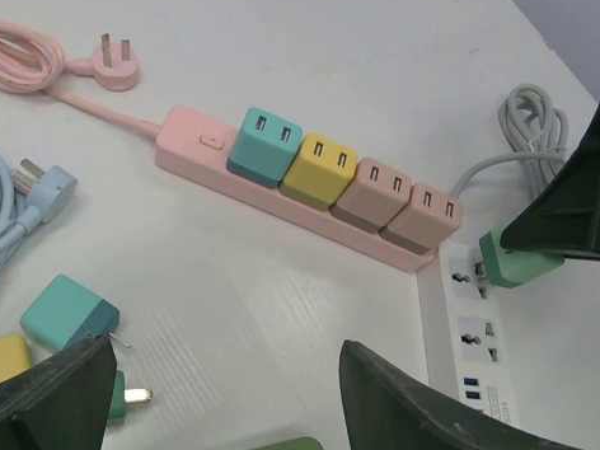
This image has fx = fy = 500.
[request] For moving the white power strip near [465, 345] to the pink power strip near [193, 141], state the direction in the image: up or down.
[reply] up
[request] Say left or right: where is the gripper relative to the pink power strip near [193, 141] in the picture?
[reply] right
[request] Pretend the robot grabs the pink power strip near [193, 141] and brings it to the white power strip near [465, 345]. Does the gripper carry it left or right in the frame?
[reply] right
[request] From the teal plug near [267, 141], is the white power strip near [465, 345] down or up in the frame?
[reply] down
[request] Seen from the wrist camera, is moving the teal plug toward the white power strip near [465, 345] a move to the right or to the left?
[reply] right
